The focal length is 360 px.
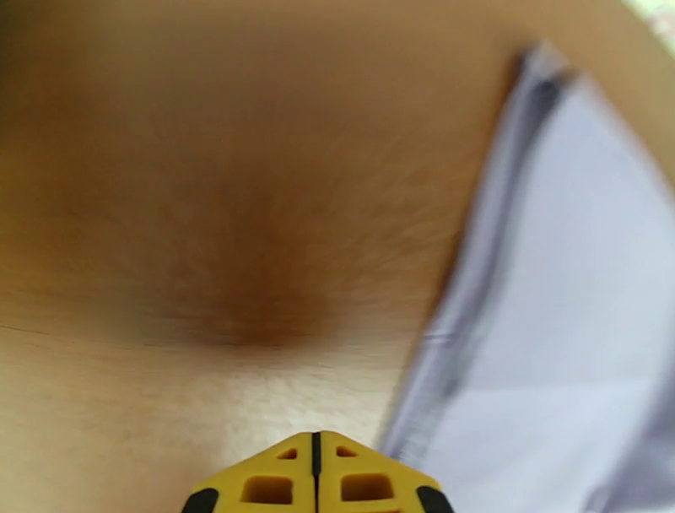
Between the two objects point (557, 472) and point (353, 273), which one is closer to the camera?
point (353, 273)

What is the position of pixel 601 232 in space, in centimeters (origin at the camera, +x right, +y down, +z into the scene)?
(13.2, -1.6, 12.6)

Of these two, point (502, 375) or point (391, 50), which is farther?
point (502, 375)

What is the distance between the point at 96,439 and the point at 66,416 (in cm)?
1.6

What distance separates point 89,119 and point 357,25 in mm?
97

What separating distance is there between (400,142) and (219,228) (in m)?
0.063

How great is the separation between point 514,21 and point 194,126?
0.454 feet

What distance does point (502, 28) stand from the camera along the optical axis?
4.16 inches

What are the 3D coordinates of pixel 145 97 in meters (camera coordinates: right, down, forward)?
(-0.057, -0.055, 0.095)

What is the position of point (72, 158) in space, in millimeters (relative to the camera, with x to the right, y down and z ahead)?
(-86, -37, 94)

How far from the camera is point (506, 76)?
0.109 metres

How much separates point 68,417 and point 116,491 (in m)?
0.043

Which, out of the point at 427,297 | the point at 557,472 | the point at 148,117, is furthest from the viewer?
the point at 557,472

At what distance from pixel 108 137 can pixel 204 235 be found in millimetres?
49

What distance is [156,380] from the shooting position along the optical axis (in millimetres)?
110

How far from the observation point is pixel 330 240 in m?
0.110

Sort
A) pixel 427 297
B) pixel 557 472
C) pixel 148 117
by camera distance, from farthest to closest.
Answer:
pixel 557 472, pixel 427 297, pixel 148 117

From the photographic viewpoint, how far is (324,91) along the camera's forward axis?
0.336 ft

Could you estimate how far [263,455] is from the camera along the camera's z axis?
73 mm

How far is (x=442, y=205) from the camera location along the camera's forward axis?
0.372 ft

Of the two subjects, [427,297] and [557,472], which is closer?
[427,297]

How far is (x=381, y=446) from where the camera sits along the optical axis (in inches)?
4.94

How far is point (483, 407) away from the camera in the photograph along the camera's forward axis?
130 mm
